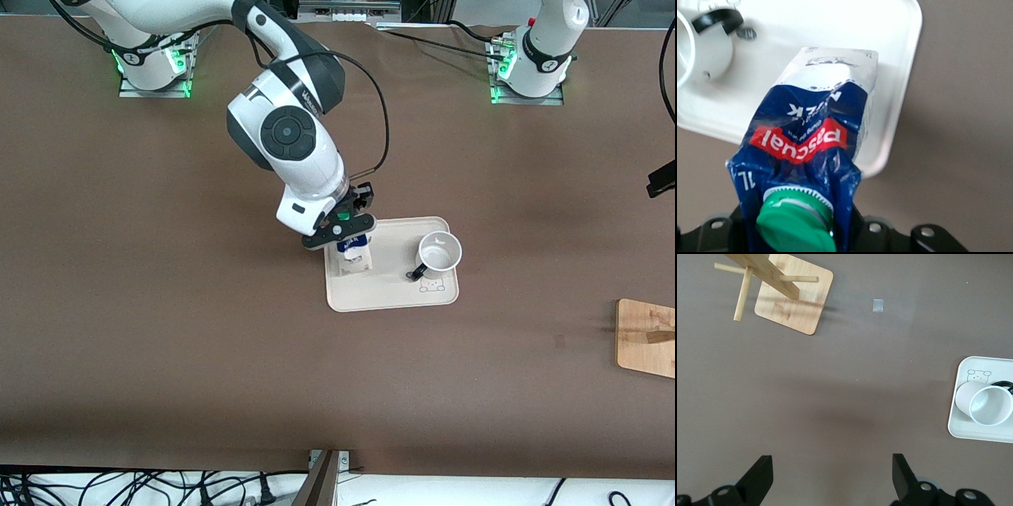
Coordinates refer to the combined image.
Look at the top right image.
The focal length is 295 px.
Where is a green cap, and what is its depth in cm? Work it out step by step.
Pixel: (797, 224)
Edges: (760, 209), (833, 241)
Size in pixels = √((833 - 760)² + (241 - 209)²) = 80 px
Physical size ≈ 3.1 cm
Distance from the camera = focal length · physical size / size in pixels = 295 · 3.1 / 80 = 11.4 cm
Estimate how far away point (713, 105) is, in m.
0.397
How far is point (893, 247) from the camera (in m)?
0.107
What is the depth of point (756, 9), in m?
0.360
